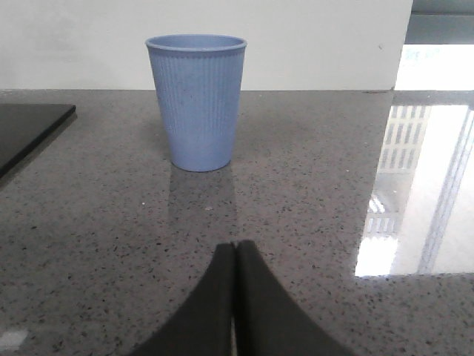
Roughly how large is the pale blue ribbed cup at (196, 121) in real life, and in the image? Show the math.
Real size ≈ 12.3 cm
Edge pixels: (196, 35), (196, 170)
Size in pixels = 170 - 35 = 135 px
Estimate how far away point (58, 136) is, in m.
0.396
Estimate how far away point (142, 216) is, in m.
0.262
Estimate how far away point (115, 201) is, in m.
0.280
